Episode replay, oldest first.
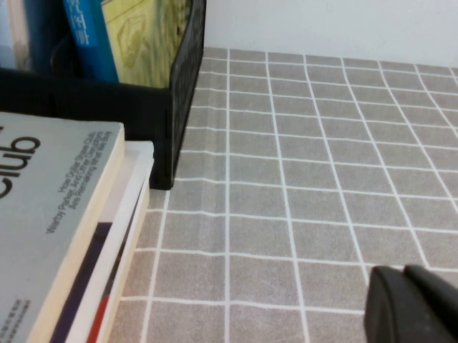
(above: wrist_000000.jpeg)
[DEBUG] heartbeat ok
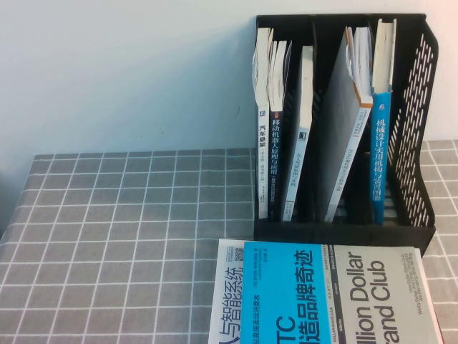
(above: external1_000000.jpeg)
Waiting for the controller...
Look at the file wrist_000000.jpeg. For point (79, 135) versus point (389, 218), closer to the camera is point (79, 135).
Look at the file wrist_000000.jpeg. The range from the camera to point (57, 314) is 21 cm.
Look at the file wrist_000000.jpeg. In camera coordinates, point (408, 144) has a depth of 46 cm.
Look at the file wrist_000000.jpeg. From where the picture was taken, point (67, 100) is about 31 cm away.
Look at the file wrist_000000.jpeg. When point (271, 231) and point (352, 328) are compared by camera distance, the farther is point (271, 231).
